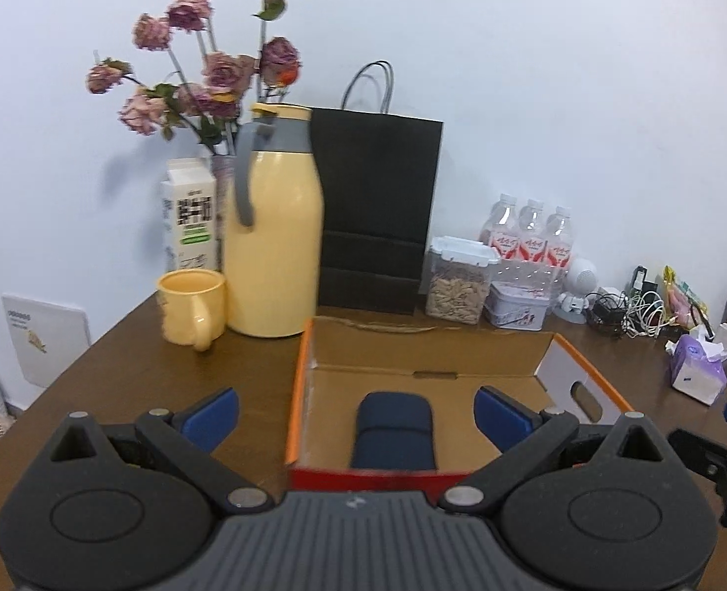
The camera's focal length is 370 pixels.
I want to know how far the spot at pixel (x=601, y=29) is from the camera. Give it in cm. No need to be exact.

~52 cm

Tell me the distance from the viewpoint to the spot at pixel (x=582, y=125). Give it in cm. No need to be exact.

~61 cm

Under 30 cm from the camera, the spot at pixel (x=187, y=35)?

no

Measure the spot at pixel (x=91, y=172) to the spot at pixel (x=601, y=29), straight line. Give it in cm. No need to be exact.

~119 cm

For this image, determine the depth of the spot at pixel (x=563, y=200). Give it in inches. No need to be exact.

~26 in

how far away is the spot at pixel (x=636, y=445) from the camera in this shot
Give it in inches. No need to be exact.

~3 in

